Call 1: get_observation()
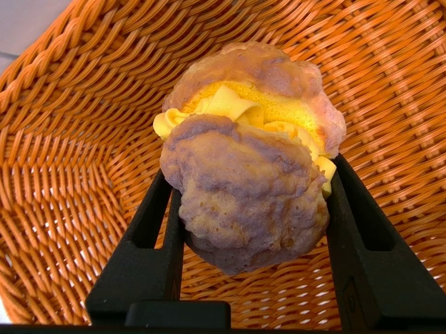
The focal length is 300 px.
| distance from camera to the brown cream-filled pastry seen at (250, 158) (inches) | 3 |
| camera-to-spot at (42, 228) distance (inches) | 8 |
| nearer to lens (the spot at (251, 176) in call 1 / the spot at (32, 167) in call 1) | spot at (251, 176) in call 1 |
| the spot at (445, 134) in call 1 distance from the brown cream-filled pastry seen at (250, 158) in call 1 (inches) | 5 |
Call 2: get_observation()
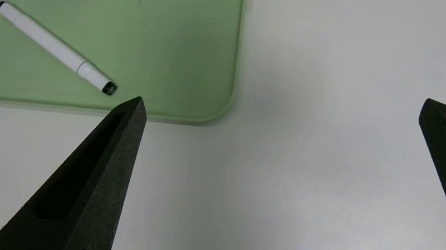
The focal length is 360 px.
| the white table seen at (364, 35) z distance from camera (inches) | 13 |
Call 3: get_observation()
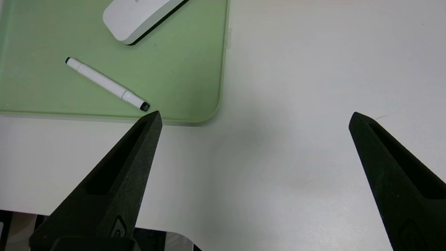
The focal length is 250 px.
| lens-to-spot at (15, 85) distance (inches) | 16 |
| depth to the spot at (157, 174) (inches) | 13 |
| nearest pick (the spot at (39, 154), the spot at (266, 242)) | spot at (266, 242) |
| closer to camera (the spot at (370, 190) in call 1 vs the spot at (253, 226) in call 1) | spot at (253, 226) in call 1 |
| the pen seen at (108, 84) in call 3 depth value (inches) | 14 |
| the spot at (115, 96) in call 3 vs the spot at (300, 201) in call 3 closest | spot at (300, 201) in call 3 |
